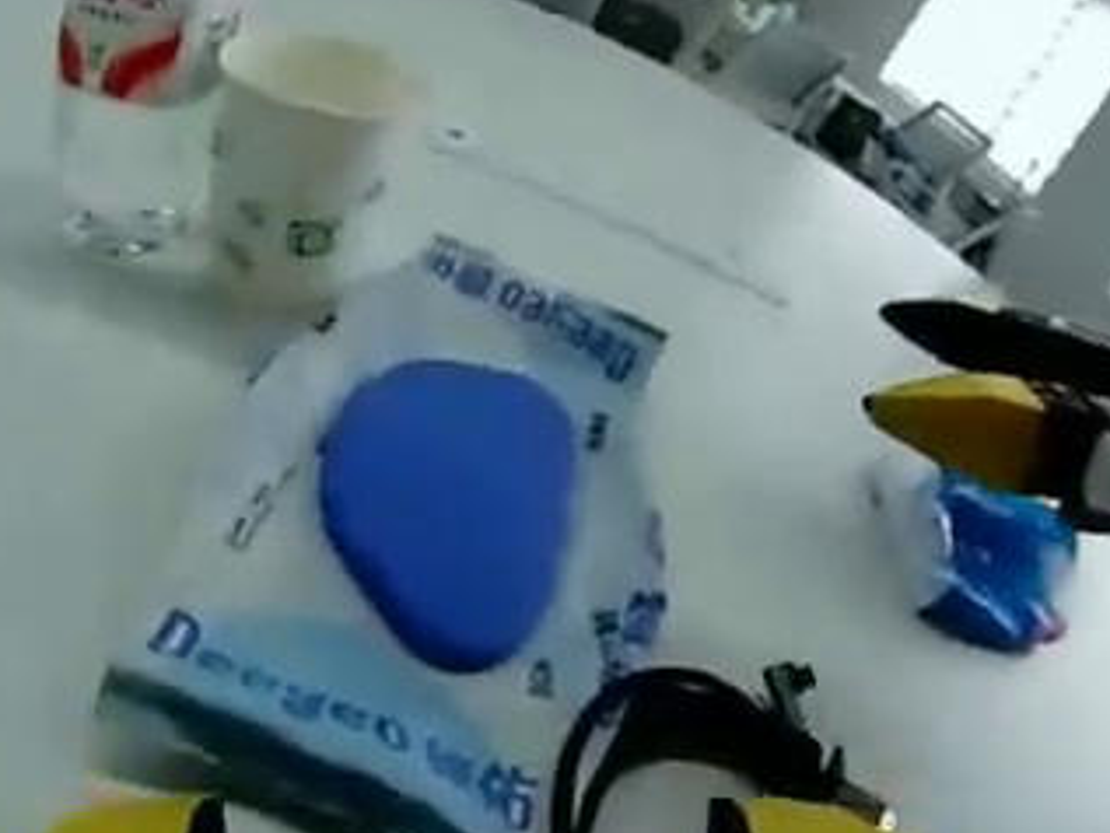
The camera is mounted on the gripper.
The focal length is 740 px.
Question: Rotate this image 180 degrees: would the wipes pack at 264,666 then appear higher than the paper cup at 316,110?
Answer: yes

Question: Should the robot plan a wider path for the wipes pack at 264,666 than for the paper cup at 316,110?
Answer: yes

Question: With only a small cloth at hand, which would be harder to cover completely, the paper cup at 316,110 or the wipes pack at 264,666?
Answer: the wipes pack

Question: If the paper cup at 316,110 were slid sideways to the farther side edge of the photo, which edge would it reach, right or left?
Answer: right

